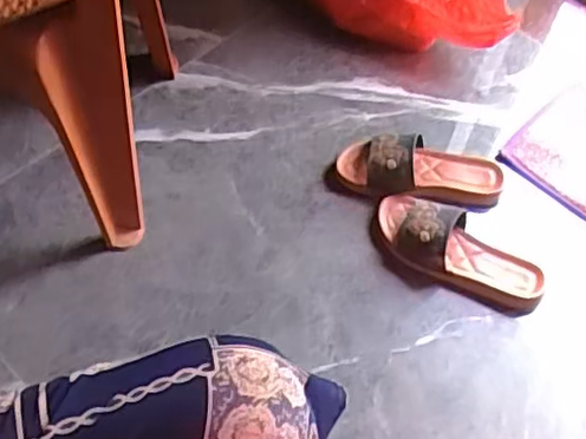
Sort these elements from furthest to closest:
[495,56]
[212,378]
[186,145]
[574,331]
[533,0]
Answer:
[533,0], [495,56], [186,145], [574,331], [212,378]

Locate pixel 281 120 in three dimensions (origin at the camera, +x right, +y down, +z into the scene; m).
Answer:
(-0.016, -0.141, 1.027)

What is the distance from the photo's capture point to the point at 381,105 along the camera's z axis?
106.8cm

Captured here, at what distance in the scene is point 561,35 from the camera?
1.192m

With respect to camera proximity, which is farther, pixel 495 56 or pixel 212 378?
pixel 495 56

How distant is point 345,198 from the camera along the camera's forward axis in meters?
0.966

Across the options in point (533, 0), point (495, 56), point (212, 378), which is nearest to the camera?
point (212, 378)

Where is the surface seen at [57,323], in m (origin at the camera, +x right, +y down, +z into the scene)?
(-0.287, 0.127, 0.871)

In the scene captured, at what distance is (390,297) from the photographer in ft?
2.908

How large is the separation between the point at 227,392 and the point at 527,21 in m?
1.079

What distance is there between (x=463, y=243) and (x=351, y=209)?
151mm

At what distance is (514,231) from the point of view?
948 millimetres

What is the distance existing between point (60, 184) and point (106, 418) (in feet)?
1.906

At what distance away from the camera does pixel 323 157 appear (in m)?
0.999

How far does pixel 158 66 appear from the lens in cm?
107.7

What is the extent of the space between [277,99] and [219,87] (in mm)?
89

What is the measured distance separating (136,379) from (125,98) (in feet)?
1.415

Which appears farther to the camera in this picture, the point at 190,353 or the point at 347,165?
the point at 347,165

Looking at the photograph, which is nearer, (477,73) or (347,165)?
(347,165)

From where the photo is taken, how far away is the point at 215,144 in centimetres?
101.0

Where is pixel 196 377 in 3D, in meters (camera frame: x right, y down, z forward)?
(-0.058, 0.094, 0.430)

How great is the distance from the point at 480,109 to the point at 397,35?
0.170 m

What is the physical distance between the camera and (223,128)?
3.355 ft
